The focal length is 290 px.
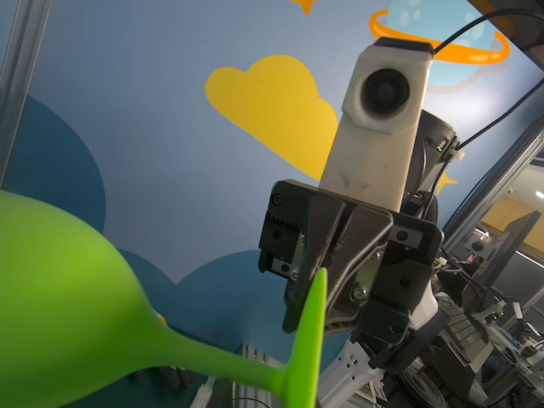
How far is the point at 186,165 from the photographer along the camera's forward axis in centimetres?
67.8

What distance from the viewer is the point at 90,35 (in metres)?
0.583

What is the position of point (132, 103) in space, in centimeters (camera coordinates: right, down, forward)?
(-30.3, -20.1, 62.8)

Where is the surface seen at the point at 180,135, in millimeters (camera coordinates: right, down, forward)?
(-208, -142, 656)

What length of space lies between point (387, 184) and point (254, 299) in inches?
27.44

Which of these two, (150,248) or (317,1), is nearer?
(317,1)

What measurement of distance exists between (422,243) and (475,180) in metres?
0.722

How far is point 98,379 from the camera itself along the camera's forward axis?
0.332ft

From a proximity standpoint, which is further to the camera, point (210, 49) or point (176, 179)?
point (176, 179)

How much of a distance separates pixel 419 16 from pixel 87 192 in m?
0.816

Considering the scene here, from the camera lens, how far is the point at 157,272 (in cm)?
75.8

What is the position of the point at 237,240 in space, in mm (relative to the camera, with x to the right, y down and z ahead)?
(-90, 91, 746)

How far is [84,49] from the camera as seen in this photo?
59.0 centimetres

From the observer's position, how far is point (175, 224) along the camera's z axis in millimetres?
722

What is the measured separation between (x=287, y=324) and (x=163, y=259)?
0.674 metres

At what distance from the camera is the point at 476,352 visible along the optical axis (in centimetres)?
76.0

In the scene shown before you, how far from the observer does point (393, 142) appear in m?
0.162

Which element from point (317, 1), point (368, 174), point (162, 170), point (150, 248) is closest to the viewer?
point (368, 174)

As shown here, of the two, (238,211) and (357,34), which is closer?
(357,34)

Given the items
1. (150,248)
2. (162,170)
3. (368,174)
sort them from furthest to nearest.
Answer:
(150,248)
(162,170)
(368,174)

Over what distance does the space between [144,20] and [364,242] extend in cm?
64.1

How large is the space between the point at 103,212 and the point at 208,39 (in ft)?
1.470

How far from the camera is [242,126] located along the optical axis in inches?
26.03
